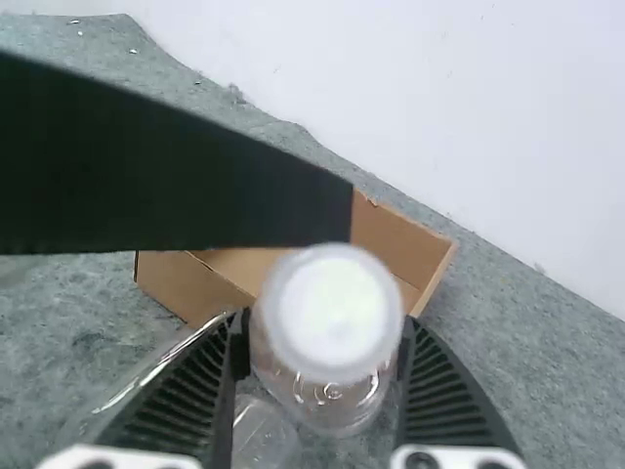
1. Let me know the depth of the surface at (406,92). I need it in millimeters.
Approximately 452 mm.
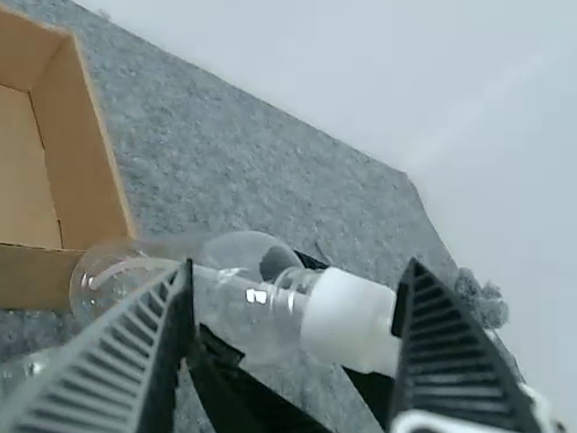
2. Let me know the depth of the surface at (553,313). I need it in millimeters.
Approximately 713 mm.
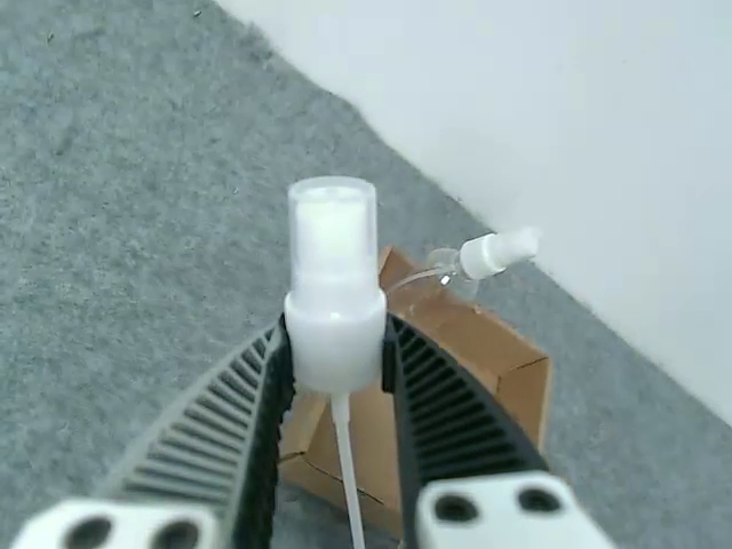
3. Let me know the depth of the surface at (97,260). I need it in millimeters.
Approximately 307 mm.
